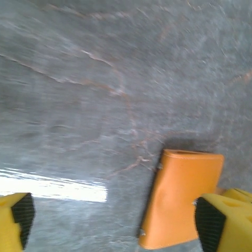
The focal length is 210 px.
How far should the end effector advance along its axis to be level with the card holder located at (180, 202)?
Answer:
8.7 centimetres.
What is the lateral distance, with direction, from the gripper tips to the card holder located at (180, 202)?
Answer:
Right: 6.7 centimetres.
